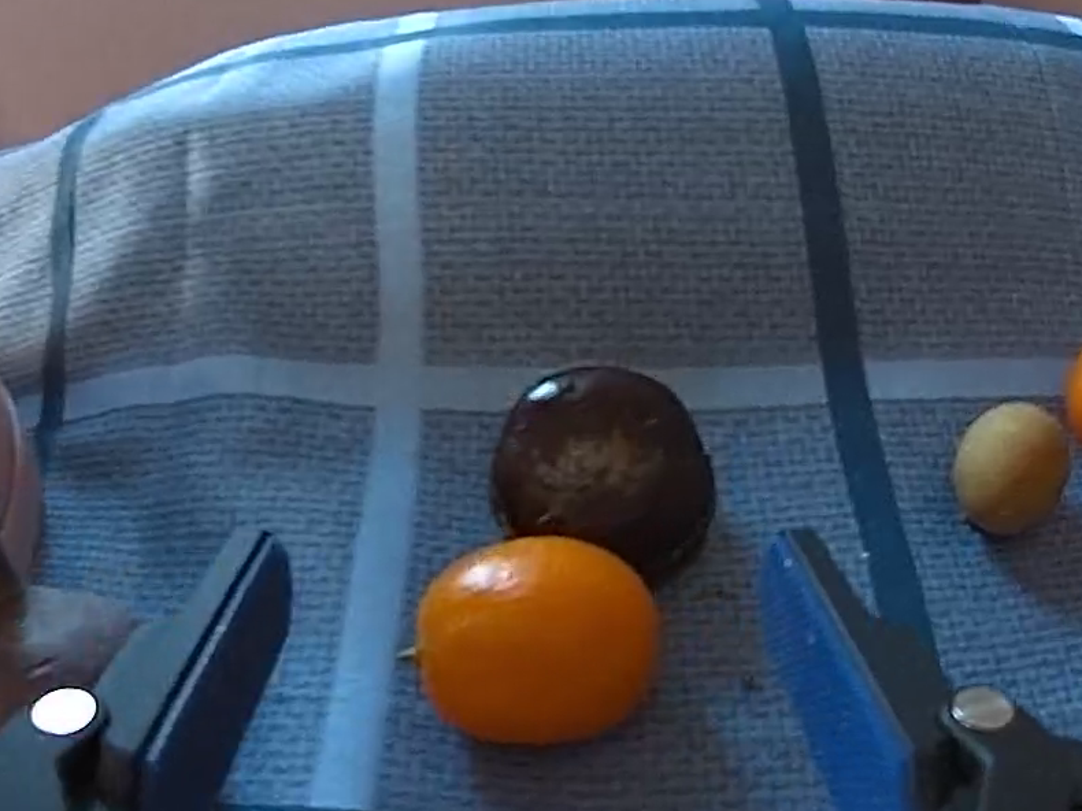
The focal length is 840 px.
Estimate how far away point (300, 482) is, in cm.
17.7
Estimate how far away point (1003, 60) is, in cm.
20.1
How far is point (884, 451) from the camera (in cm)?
17.6
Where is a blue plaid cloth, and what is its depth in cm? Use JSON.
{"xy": [274, 289], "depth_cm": 20.5}
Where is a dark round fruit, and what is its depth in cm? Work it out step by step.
Location: (601, 456)
Opposite edges: (501, 430), (714, 500)
Span in pixels = sqrt((714 - 501)^2 + (500 - 430)^2) = 224 px
True span ≈ 4.3 cm
Distance from the camera = focal length * true span / span in pixels = 840 * 4.3 / 224 = 16.1 cm
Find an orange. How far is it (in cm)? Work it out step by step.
Location: (533, 636)
Opposite edges: (415, 640), (658, 640)
Span in pixels = 658 - 415 = 243 px
True span ≈ 3.9 cm
Distance from the camera = focal length * true span / span in pixels = 840 * 3.9 / 243 = 13.5 cm
